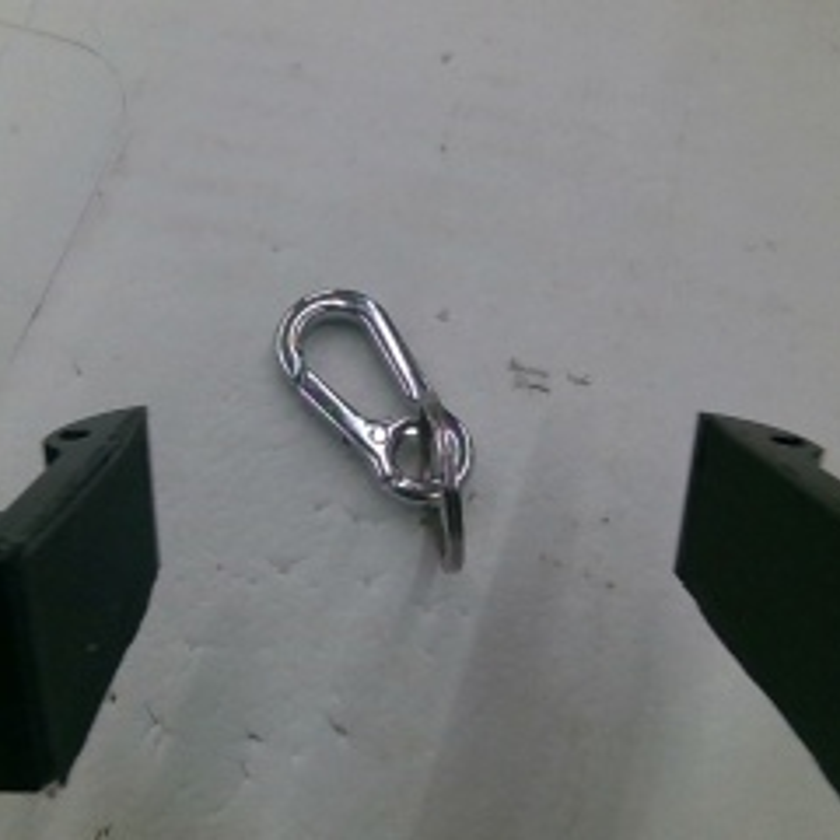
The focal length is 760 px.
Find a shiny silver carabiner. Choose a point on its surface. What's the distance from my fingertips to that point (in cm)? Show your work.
Where the fingertips would meet: pixel (408, 470), depth ≈ 11.4 cm
Shiny silver carabiner: pixel (376, 439), depth ≈ 14.2 cm
Forward = object depth − fingertip depth = 14.2 − 11.4 = 2.8 cm
Right of the fingertips ≈ -0.3 cm
Down from the fingertips ≈ -0.4 cm
Straight-line distance = √(forward² + right² + down²) = √(2.8² + (-0.3)² + (-0.4)²) = 2.8 cm
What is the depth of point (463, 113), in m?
0.173
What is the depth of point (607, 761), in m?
0.124
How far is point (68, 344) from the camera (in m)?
0.153
